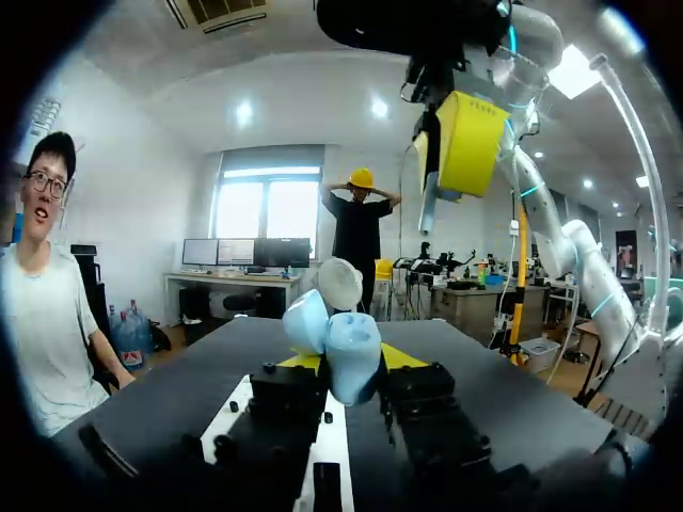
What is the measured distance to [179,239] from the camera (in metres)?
2.270

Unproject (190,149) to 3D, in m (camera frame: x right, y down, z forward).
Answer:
(-2.197, -1.517, 2.201)

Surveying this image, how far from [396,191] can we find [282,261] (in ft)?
5.588

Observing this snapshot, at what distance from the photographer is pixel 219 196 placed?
274.6cm

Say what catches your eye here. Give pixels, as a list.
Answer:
- pale-blue earbud case (352, 357)

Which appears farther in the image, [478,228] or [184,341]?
[478,228]

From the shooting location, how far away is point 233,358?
366 millimetres

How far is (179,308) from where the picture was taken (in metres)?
2.242

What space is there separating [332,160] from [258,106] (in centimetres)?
125.9

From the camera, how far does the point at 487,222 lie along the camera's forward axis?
2794 mm

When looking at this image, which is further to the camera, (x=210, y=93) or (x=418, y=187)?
(x=418, y=187)

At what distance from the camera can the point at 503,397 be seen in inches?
9.14

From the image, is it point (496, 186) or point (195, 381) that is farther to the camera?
point (496, 186)

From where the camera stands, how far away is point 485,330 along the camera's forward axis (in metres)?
1.397

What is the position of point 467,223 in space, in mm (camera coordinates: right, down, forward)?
(1617, -520, 2795)

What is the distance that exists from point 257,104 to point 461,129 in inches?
101.56

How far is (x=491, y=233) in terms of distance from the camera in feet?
9.149

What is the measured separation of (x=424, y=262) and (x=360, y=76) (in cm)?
179.6
